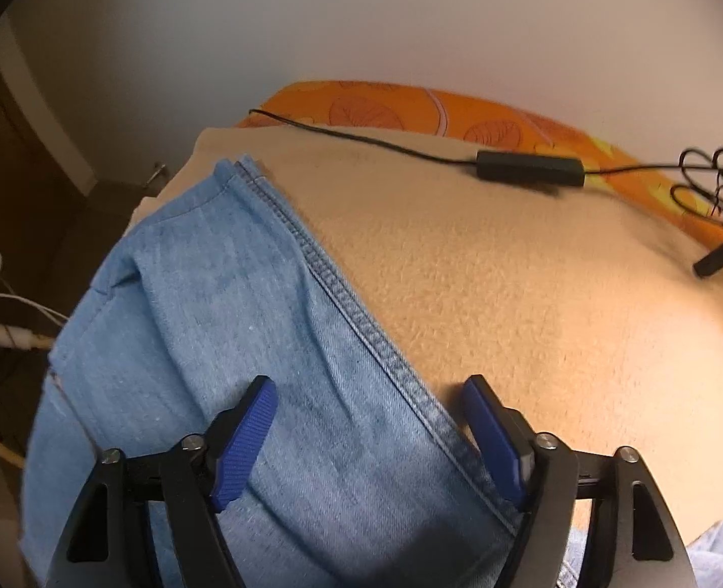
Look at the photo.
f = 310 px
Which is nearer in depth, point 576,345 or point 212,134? Point 576,345.
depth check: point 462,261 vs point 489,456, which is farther Point 462,261.
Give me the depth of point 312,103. Around 23.2 cm.
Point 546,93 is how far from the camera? Around 19.6 cm.
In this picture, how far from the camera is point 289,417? Around 10.4 cm.
